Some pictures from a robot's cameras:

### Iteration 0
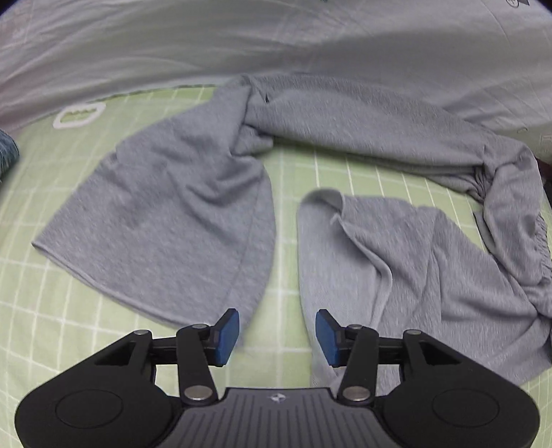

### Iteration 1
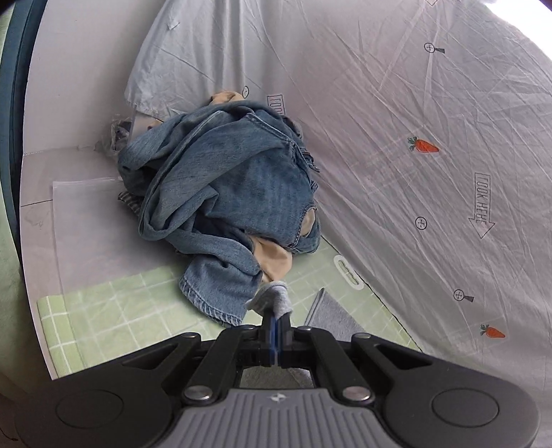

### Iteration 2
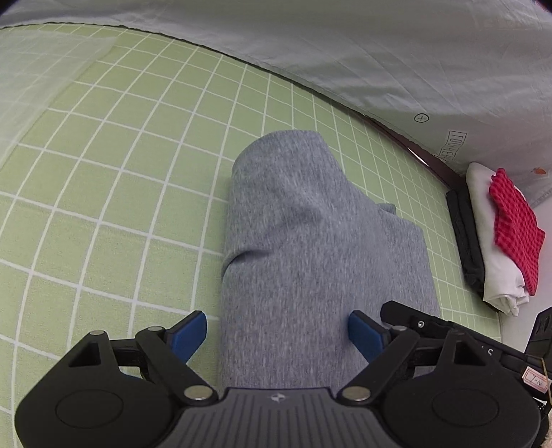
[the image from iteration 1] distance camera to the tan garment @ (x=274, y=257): 439 mm
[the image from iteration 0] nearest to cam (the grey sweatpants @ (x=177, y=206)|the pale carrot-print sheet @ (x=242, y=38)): the grey sweatpants
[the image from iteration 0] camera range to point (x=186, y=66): 322 mm
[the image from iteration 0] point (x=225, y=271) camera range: 211 mm
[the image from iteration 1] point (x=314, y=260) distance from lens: 561 mm
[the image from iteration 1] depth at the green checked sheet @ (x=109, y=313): 266 mm
